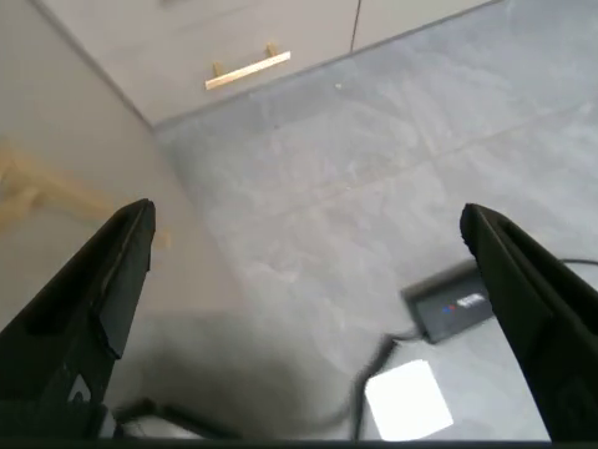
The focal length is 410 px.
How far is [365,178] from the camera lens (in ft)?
2.77

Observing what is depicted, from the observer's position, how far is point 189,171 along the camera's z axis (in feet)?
2.81

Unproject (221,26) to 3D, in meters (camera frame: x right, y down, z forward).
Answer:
(-0.114, -0.289, 0.588)

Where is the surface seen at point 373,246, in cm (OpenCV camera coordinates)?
(14.5, 4.2, 81.8)

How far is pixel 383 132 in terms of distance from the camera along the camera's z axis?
34.01 inches

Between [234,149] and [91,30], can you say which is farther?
[234,149]

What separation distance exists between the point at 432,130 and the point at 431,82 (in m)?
0.11

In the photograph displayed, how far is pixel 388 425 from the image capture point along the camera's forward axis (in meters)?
0.77

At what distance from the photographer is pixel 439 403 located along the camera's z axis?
0.77 m

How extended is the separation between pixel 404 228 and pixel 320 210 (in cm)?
17.0

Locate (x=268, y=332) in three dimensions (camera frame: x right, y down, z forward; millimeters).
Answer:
(-61, 210, 797)

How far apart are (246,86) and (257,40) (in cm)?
12.4

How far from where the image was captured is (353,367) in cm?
78.4

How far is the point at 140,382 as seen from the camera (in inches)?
31.05

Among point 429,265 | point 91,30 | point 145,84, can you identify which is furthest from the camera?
point 429,265

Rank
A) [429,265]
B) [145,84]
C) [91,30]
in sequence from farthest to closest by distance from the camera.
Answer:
[429,265] → [145,84] → [91,30]

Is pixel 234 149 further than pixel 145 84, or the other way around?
pixel 234 149

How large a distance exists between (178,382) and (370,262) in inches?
17.41

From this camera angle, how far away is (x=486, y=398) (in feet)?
2.51

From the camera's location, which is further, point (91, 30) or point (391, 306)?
point (391, 306)

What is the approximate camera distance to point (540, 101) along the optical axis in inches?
34.05

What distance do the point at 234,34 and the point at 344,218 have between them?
15.67 inches

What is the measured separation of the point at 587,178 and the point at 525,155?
4.86 inches
